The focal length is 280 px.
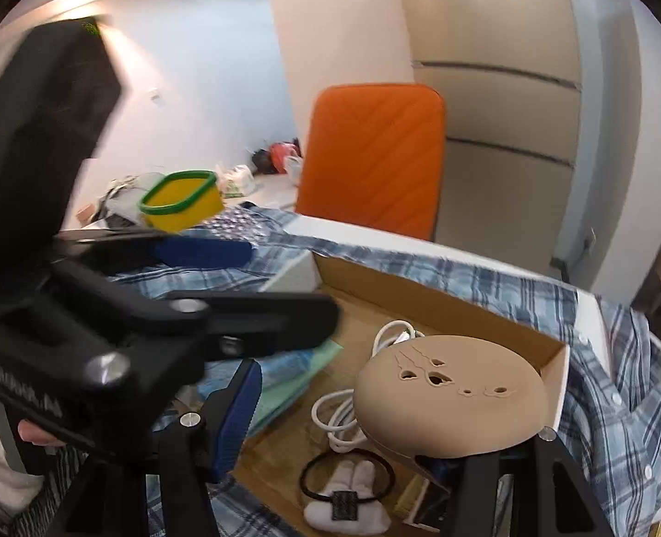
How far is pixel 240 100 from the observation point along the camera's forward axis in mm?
2510

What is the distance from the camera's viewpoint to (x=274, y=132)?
3.029 meters

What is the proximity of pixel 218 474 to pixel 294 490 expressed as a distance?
0.123m

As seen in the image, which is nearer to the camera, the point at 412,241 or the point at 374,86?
the point at 412,241

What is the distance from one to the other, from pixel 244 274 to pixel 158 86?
2538mm

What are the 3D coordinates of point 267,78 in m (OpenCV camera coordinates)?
(-0.695, -2.152, 2.608)

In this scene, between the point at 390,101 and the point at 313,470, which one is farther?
the point at 390,101

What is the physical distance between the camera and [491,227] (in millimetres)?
857

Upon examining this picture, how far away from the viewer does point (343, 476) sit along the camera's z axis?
134 millimetres

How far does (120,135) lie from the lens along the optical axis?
5.423 feet

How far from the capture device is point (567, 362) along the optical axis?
133mm

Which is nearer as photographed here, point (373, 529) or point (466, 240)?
point (373, 529)

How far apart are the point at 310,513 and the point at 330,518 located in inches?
0.46

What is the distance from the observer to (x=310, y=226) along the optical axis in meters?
0.398

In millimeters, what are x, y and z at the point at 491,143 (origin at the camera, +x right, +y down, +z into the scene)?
(482, -388, 694)

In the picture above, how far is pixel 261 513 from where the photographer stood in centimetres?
12.7

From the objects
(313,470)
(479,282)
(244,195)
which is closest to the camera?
(313,470)

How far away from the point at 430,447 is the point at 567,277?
60.71 inches

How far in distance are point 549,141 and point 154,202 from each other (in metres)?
0.982

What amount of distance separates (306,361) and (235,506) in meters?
0.117

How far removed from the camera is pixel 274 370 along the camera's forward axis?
167 mm

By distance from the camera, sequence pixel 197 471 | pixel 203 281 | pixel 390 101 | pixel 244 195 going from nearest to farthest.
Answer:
pixel 197 471 → pixel 203 281 → pixel 390 101 → pixel 244 195

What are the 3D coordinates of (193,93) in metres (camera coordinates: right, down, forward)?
(-1.261, -1.665, 2.055)
